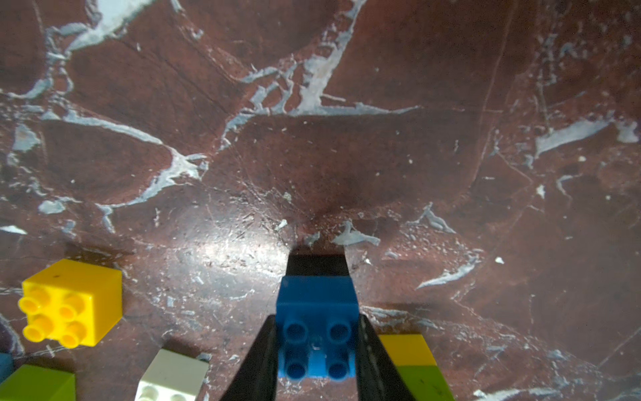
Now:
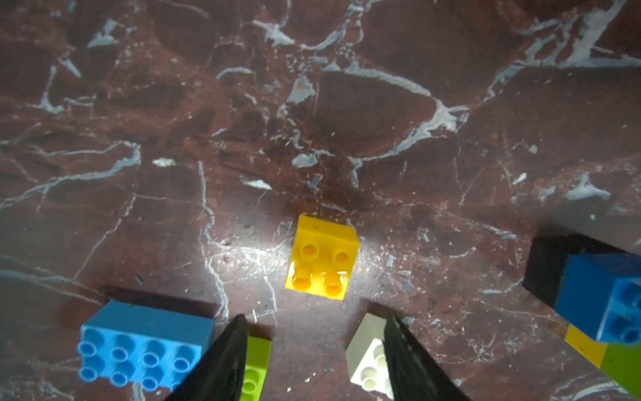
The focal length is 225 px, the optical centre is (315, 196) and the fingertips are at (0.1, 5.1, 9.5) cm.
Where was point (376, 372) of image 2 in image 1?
out of view
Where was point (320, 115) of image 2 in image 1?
[53, 163]
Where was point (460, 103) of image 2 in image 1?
[196, 151]
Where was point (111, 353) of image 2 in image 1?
out of view
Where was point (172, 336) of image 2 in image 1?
out of view
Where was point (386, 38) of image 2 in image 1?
[98, 86]
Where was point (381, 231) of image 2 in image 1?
[153, 274]
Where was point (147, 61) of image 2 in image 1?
out of view
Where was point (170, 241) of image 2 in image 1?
out of view
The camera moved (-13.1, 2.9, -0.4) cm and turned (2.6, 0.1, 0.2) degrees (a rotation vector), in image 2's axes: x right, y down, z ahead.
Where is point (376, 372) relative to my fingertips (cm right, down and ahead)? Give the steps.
In image 1: out of view, so can't triangulate
Depth by eye ≈ 13.0 cm
Right of the camera ≈ 3.6 cm
Down from the camera ≈ 9.5 cm
From the fingertips = (right, down, depth) − fingertips = (3.6, 9.5, 13.0) − (0.1, 5.1, 9.5) = (3.5, 4.4, 3.5) cm
Would closing now pinch that exact spot? no
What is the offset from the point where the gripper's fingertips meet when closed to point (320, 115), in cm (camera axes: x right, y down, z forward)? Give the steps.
In image 1: (53, 163)
Lens distortion: small
Corrected for the turn = (53, 163) rotated by (-2.6, -0.1, -0.2) degrees = (53, 174)
Disparity in x = 53 − 320 = -267 px
Pixels from centre = 53 − 315 = -262 px
Depth = (focal length × move right − pixels from centre × move ahead) ÷ disparity = (225 × (-13.1) − (-262) × (-0.4)) ÷ (-267) = (-2947.5 − 104.8) ÷ (-267) = -3052.3 ÷ (-267) = 11.4 cm
Right of the camera ≈ 0.3 cm
Down from the camera ≈ -3.9 cm
From the fingertips = (right, down, depth) − fingertips = (0.3, -3.9, 11.4) − (0.1, 5.1, 9.5) = (0.2, -9.0, 1.9) cm
Would closing now pinch that exact spot? no
